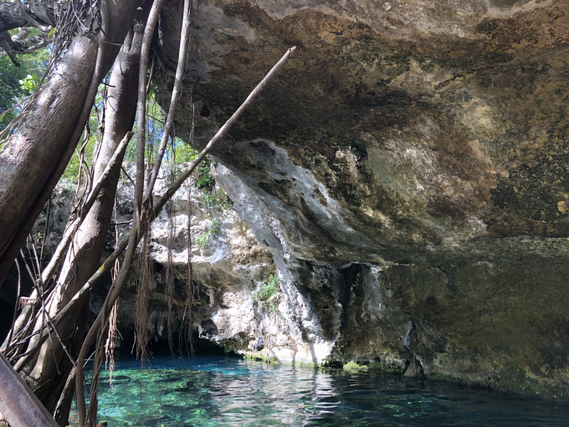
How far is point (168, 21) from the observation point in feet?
9.17

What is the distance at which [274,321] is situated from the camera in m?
9.28

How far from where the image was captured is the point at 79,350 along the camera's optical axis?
76.6 inches

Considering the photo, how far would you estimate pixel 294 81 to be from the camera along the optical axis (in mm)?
3291

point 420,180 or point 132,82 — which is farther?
point 420,180

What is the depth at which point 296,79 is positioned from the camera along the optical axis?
10.7ft

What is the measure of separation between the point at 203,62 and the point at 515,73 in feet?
7.75

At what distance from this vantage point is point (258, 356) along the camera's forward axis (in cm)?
976

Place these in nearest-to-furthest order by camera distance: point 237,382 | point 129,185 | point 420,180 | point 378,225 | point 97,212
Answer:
1. point 97,212
2. point 420,180
3. point 378,225
4. point 237,382
5. point 129,185

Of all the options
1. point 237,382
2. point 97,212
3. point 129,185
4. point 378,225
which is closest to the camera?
point 97,212

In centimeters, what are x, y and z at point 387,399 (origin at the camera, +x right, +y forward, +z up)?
(128, 482, -231)

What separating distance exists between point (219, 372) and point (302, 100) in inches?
235

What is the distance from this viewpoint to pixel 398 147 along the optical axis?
12.0 feet

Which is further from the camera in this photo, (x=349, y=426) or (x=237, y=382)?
(x=237, y=382)

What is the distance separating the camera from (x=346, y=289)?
23.5ft

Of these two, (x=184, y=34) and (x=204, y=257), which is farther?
(x=204, y=257)

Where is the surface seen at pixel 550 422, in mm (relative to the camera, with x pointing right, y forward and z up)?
(2513, 3658, -1970)

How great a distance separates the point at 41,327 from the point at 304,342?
6.68 meters

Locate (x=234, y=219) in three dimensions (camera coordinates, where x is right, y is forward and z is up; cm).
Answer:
(-121, 937, -14)

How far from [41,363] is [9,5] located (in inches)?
95.3

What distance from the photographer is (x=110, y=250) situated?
1001cm

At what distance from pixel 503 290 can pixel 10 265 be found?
510 cm

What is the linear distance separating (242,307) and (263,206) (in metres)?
5.21
